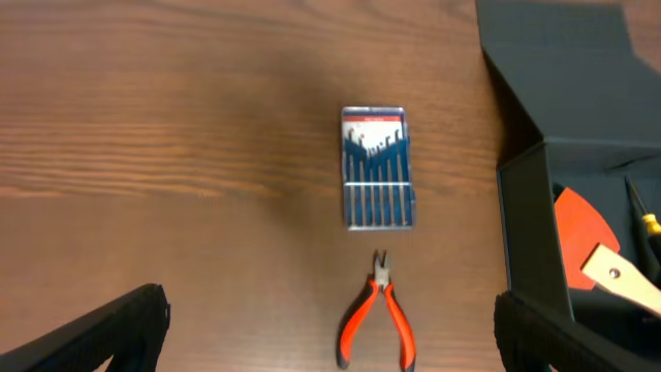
**Would you say the screwdriver seen at column 636, row 202 is less than 13 inches from the gripper's fingertips?
1) Yes
2) No**
2)

